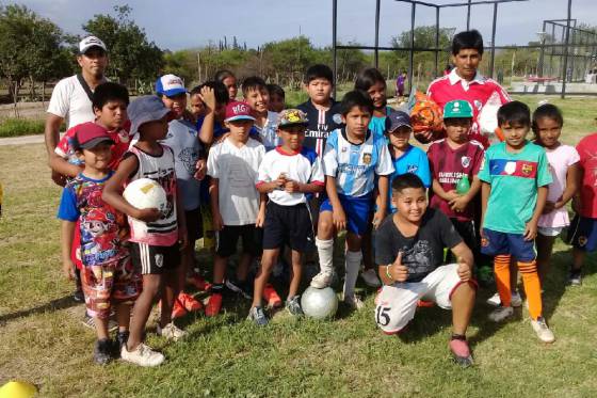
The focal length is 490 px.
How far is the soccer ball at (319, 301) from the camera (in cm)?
398.4
